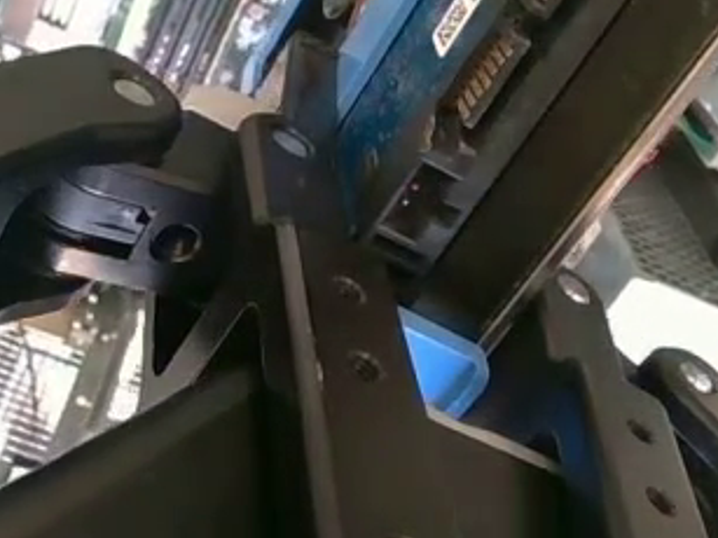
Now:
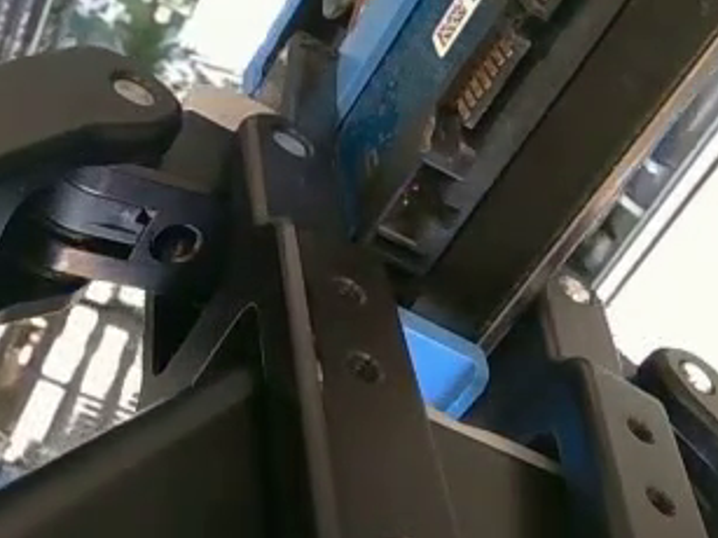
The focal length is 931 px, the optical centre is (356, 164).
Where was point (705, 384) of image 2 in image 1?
on the gripper
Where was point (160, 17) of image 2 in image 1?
hidden
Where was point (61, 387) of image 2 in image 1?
hidden
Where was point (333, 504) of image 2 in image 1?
on the gripper
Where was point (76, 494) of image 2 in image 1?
on the gripper
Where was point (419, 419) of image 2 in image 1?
on the gripper
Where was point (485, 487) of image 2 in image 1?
on the gripper
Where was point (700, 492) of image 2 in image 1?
on the gripper
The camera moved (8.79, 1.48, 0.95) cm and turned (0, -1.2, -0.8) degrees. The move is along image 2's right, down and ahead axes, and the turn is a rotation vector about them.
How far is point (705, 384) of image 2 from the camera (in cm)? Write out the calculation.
Match in image 1: it moves with the camera, so can't triangulate
Depth ≈ 11.6 cm
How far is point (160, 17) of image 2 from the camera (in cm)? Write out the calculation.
Match in image 1: hidden, so can't triangulate
Depth ≈ 45.1 cm
